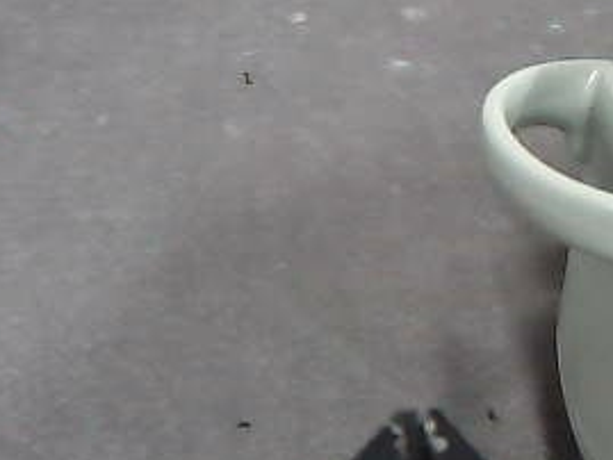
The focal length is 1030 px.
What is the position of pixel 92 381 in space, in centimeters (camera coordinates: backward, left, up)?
(-32.7, 6.5, -4.7)

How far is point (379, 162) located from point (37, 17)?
247 millimetres

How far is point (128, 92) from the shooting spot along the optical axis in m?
0.504

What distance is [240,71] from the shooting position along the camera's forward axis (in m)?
0.522

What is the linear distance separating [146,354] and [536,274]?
0.138 metres

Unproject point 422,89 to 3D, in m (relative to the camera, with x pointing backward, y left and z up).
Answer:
(-0.499, -0.056, 0.068)

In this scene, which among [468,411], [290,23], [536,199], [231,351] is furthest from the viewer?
[290,23]

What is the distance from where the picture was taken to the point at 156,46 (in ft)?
1.802

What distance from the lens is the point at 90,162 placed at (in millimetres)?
445

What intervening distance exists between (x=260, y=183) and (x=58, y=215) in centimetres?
7.9

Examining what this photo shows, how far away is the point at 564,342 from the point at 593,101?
0.274 ft

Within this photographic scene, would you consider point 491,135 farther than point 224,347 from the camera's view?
No

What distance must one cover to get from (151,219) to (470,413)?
15.8cm

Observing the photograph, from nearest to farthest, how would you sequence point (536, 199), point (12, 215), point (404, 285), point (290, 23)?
point (536, 199) → point (404, 285) → point (12, 215) → point (290, 23)

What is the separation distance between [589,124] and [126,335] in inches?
7.11

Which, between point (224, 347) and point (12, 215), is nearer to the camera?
point (224, 347)

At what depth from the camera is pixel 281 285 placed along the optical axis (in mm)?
366

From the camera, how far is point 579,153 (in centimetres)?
23.1

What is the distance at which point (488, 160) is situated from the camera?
20.2cm

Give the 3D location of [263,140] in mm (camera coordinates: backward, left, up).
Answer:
(-459, 19, 40)

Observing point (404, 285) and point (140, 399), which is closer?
point (140, 399)

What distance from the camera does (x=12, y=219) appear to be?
409mm

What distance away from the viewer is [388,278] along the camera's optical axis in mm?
367
